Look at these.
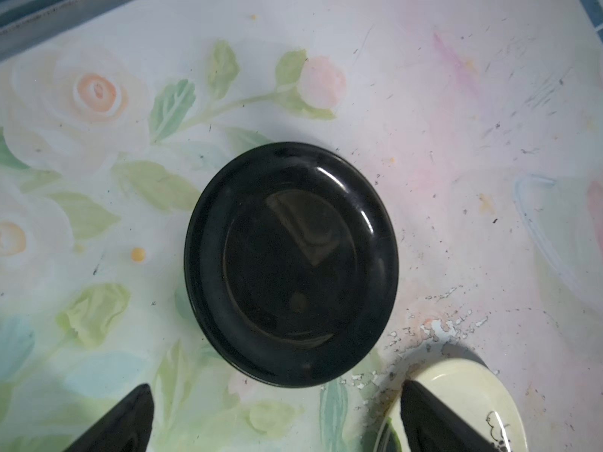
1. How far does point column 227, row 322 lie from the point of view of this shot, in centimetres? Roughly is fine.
14 centimetres
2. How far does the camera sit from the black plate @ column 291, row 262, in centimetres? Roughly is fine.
18 centimetres
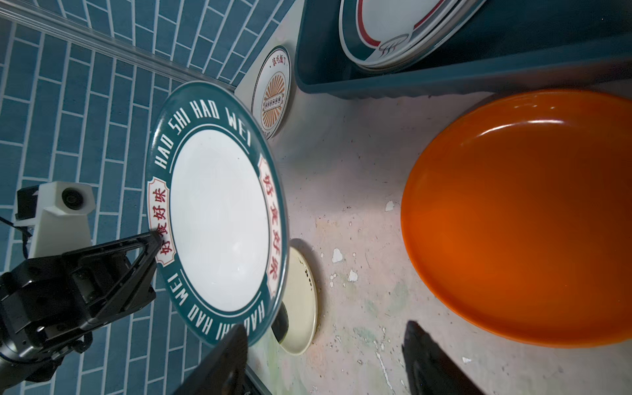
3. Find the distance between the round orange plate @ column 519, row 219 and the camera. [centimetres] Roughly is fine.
15 centimetres
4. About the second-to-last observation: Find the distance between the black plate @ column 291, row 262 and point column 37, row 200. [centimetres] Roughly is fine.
16 centimetres
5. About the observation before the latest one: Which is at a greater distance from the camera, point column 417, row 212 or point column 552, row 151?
point column 552, row 151
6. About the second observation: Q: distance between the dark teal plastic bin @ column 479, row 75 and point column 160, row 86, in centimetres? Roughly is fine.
81 centimetres
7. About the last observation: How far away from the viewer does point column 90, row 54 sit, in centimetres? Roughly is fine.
56 centimetres
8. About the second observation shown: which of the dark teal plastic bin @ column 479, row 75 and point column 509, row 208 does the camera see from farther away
point column 509, row 208
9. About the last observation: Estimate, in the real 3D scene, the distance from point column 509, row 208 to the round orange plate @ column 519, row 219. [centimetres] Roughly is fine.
1 centimetre
